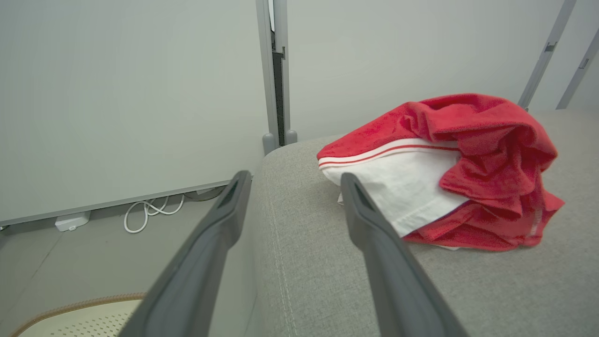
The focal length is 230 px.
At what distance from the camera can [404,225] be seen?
0.230 metres

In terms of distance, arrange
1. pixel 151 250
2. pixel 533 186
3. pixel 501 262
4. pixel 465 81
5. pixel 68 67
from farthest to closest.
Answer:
pixel 465 81 > pixel 151 250 > pixel 68 67 > pixel 501 262 > pixel 533 186

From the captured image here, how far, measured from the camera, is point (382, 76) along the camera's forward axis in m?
0.749

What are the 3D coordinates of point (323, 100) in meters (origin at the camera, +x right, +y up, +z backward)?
(0.084, 0.217, -0.752)

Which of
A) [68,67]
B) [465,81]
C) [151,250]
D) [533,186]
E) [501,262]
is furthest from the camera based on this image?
[465,81]

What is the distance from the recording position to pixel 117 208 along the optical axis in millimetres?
829

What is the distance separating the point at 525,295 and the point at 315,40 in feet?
2.201

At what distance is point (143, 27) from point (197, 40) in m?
0.121

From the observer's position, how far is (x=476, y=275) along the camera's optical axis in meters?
0.219

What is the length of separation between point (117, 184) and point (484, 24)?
4.330 ft

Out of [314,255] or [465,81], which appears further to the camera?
[465,81]

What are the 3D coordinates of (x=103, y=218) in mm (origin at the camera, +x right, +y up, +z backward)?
(-692, -185, -789)

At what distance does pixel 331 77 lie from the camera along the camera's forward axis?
71.3 centimetres

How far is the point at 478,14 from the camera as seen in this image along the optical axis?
700mm

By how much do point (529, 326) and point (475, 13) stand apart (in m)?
0.893

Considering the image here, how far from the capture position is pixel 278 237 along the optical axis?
302 millimetres

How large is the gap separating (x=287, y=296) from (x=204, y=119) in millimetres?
591

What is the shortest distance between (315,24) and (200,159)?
0.538m

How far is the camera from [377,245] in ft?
0.231

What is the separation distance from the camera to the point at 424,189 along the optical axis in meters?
0.221

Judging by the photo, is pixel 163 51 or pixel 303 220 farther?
pixel 163 51

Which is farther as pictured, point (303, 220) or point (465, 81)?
point (465, 81)

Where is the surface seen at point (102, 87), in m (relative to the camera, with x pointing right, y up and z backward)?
(-0.501, 0.203, -0.566)
